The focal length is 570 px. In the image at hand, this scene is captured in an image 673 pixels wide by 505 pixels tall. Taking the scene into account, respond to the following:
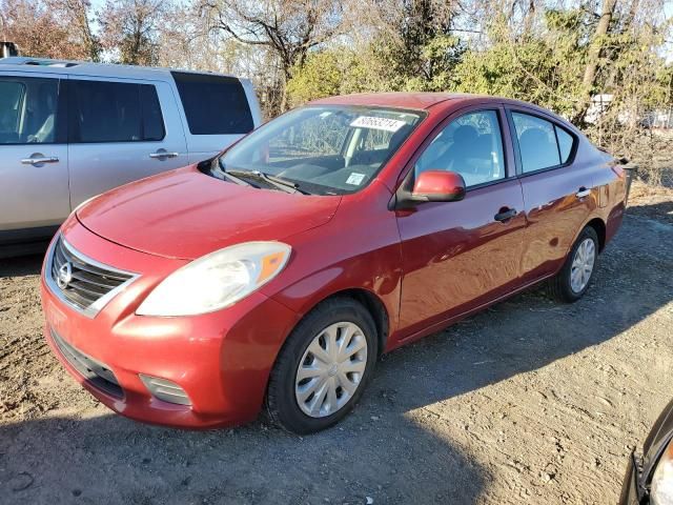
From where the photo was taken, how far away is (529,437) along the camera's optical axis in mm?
2988

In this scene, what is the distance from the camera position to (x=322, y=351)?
2.72m

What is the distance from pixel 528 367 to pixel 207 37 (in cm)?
1512

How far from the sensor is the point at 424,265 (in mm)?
3111

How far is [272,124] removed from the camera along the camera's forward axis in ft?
13.5

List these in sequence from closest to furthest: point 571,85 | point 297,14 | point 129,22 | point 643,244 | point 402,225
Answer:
point 402,225 → point 643,244 → point 571,85 → point 297,14 → point 129,22

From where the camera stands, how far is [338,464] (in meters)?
2.64

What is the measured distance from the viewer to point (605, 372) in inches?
147

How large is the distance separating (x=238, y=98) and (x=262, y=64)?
10.8 metres

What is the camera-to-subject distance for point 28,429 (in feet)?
8.90

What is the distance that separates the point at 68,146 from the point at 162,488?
10.9 feet

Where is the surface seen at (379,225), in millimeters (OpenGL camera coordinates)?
(217, 137, -2885)

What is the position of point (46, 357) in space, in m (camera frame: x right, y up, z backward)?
(-1.73, -0.63, -3.38)

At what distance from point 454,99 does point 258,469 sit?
2.50 m

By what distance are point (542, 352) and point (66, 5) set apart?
20795 mm

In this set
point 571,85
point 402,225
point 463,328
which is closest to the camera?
point 402,225

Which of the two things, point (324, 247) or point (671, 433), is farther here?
point (324, 247)

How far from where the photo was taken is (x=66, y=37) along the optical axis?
19609 mm

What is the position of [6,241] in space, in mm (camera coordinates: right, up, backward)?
(-2646, 89, -4539)

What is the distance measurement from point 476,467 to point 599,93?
29.9ft

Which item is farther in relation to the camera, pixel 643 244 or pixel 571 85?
pixel 571 85

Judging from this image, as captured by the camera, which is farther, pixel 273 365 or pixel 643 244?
pixel 643 244

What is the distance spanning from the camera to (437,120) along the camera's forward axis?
3.35 m
